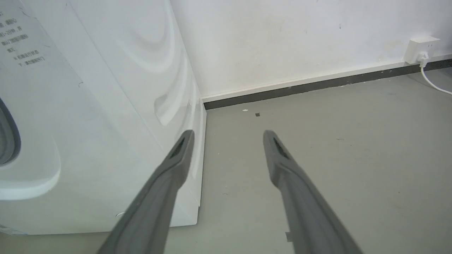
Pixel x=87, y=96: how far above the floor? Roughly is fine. 16 inches.
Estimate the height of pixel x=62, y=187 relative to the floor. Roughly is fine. 10 inches.
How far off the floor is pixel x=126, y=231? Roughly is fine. 17 inches.
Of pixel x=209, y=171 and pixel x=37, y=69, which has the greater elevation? Pixel x=37, y=69.
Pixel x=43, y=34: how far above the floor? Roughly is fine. 19 inches.
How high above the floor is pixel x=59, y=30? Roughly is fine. 19 inches.
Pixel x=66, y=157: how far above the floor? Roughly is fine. 13 inches.
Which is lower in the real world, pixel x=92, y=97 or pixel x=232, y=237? Pixel x=232, y=237.
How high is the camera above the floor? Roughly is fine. 19 inches.
